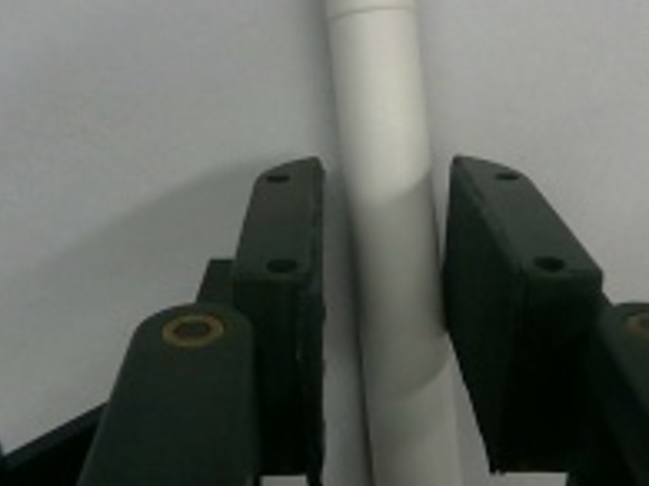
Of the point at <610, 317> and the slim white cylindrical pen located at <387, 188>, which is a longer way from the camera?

Looks like the slim white cylindrical pen located at <387, 188>.

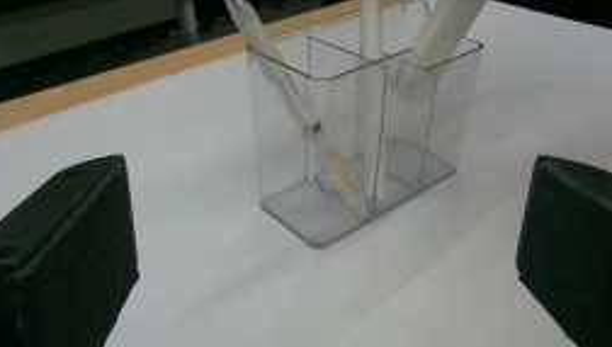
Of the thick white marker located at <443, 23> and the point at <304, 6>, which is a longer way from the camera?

Looks like the point at <304, 6>.

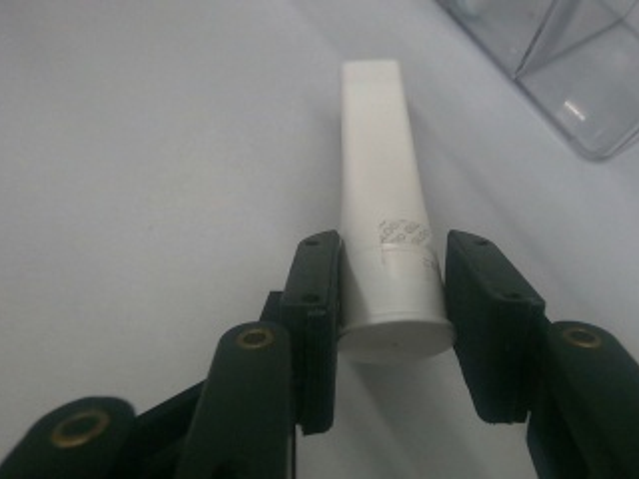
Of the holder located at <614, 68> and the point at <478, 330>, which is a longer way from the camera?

Looks like the holder located at <614, 68>.

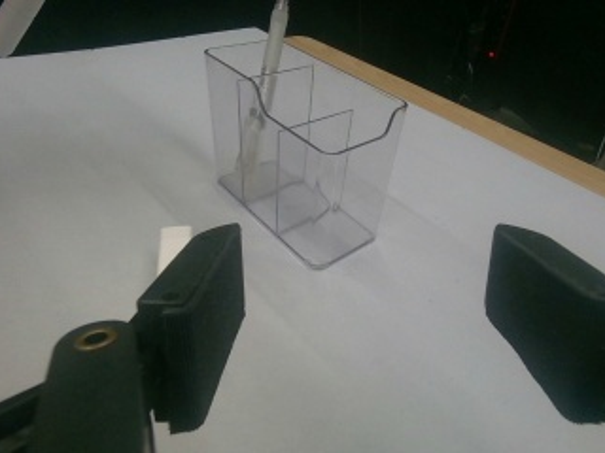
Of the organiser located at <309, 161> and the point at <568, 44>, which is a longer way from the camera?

Looks like the point at <568, 44>.

